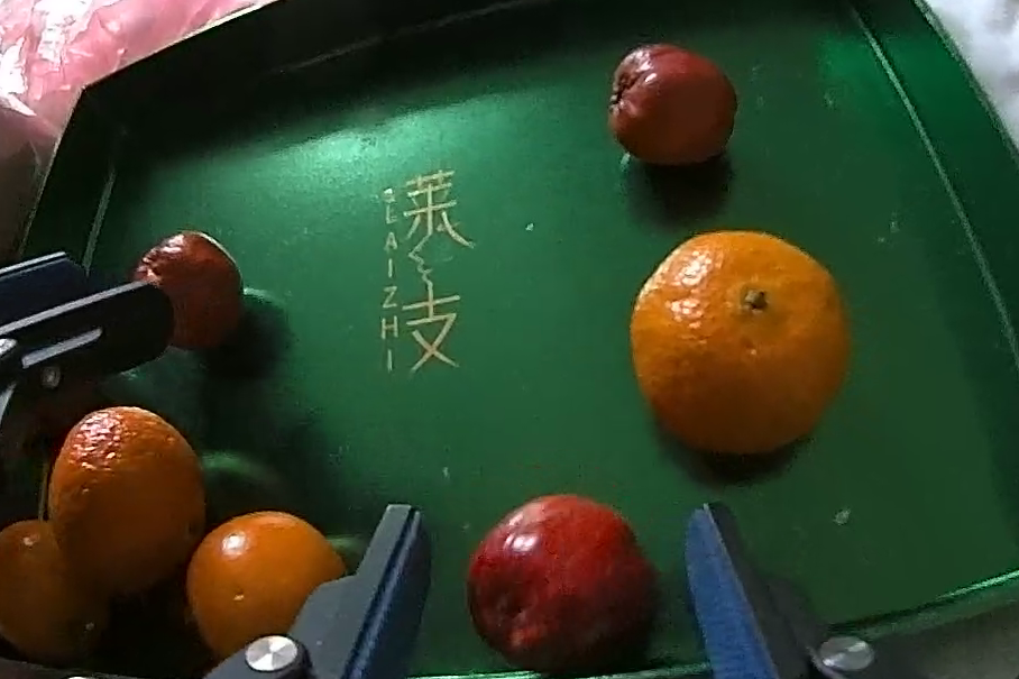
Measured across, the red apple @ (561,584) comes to 3.4 cm.
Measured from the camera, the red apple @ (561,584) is 11.2 cm away.
